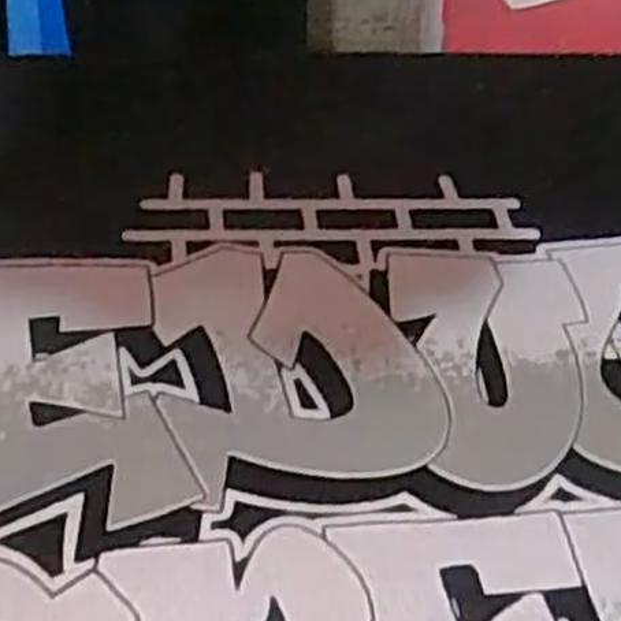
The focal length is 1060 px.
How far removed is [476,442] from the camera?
0.621 ft

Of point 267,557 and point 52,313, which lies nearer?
point 267,557

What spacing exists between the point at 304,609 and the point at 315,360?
0.164 ft

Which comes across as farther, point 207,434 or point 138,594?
point 207,434

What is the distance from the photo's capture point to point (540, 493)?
0.599 ft

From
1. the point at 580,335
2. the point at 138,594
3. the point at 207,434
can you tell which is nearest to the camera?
the point at 138,594

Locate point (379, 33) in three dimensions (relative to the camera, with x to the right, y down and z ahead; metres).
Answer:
(0.111, -0.444, 1.676)

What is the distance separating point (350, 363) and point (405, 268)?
1.10 inches

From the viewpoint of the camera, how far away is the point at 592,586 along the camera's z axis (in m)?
0.171

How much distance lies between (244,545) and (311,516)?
0.012m

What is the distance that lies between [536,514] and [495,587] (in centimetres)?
1.6

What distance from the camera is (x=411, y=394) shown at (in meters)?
0.196

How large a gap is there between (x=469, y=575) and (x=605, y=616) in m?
0.022

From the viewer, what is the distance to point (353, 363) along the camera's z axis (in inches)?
7.82

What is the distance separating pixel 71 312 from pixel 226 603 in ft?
0.217

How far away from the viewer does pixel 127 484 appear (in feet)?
0.582

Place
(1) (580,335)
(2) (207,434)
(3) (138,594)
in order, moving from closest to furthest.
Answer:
(3) (138,594) → (2) (207,434) → (1) (580,335)

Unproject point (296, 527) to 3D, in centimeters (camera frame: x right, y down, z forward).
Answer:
(-0.2, 3.5, 17.4)

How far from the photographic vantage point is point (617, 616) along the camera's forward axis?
16.8cm

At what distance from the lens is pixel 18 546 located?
169 millimetres

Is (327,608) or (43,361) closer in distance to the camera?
(327,608)

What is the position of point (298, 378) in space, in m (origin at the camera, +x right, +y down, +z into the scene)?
(-0.002, 0.012, 0.195)

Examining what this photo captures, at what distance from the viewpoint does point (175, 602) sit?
164 mm
